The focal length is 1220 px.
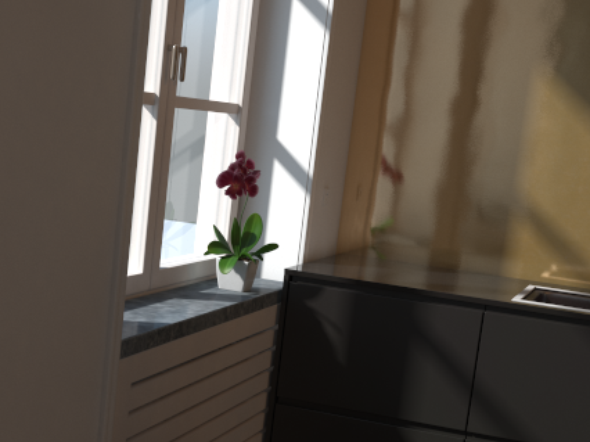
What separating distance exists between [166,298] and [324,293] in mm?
602

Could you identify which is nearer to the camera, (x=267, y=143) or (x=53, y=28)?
(x=53, y=28)

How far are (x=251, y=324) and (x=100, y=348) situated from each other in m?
1.04

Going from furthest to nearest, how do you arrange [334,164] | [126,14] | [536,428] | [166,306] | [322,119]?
[334,164] > [322,119] > [536,428] > [166,306] > [126,14]

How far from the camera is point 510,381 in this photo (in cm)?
374

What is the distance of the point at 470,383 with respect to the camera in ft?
12.4

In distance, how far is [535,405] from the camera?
372 centimetres

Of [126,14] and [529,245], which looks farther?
[529,245]

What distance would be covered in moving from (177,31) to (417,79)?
1.24 m

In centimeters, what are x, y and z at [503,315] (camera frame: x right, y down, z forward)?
(63, 29, 374)

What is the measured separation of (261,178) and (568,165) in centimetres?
108

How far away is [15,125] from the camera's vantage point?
7.42 feet

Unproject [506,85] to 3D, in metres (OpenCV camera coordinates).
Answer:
(0.74, -0.47, 4.41)

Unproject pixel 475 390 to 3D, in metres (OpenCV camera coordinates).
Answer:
(0.56, 0.52, 3.77)

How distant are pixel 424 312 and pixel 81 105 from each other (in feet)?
5.37

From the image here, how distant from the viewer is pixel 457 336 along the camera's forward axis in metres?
3.78

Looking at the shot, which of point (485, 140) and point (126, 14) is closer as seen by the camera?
point (126, 14)

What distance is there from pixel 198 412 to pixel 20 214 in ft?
4.00

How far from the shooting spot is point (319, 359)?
12.8 ft

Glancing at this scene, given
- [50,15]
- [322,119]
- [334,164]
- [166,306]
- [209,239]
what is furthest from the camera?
[209,239]

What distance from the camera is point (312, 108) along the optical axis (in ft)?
13.5

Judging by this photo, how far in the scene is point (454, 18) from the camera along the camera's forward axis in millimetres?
4453

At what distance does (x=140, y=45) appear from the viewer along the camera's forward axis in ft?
8.87
